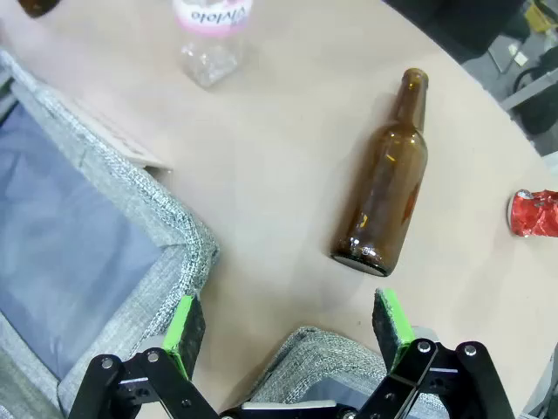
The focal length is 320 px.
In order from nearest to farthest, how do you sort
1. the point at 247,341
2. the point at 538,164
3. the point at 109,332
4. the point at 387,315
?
1. the point at 387,315
2. the point at 109,332
3. the point at 247,341
4. the point at 538,164

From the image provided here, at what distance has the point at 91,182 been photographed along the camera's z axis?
0.230m

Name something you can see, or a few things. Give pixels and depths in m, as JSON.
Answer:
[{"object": "red can", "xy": [534, 214], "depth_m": 0.263}, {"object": "desk", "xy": [288, 131], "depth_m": 0.270}]

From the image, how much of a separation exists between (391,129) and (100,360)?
24.3 centimetres

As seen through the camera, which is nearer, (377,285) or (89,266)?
(89,266)

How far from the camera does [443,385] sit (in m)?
0.090

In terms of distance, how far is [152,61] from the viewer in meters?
0.260

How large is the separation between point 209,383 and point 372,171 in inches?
8.48

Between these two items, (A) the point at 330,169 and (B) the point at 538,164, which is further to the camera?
(B) the point at 538,164

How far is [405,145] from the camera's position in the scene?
0.752 feet

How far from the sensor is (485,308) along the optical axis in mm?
278

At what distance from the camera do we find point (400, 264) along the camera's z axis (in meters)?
0.269

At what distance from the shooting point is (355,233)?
8.73 inches

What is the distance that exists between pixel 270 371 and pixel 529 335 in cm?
32.4

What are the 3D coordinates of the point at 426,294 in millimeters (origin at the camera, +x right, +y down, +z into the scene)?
(138, 74, 269)

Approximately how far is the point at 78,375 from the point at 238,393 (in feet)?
0.442

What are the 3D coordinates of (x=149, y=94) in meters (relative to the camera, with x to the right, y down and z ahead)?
(-0.118, -0.110, 0.256)

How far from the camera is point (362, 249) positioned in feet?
0.714
